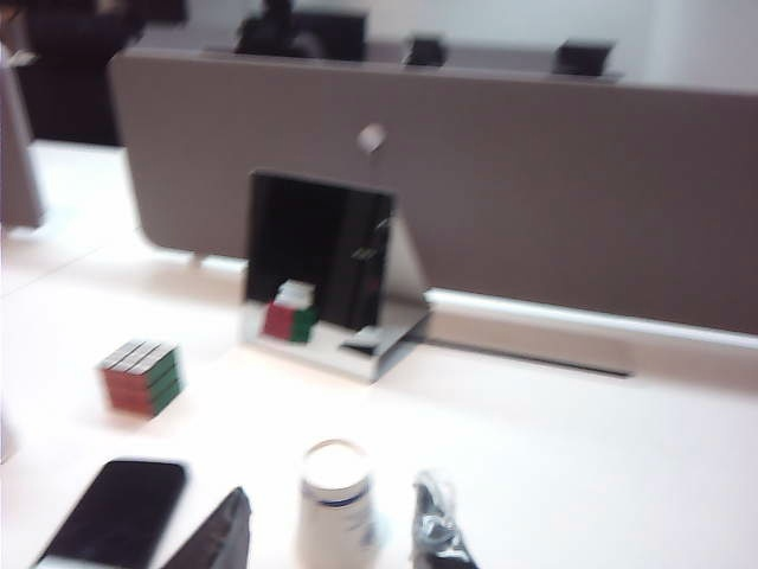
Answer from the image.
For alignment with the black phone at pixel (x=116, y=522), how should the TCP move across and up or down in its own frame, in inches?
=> 8.4 to the left / 12.3 down
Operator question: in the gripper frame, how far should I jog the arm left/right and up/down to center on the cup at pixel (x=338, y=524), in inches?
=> 1.2 to the left / 10.8 down
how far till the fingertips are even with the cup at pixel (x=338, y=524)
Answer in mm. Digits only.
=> 182
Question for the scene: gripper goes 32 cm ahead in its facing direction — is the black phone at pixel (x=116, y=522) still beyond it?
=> no
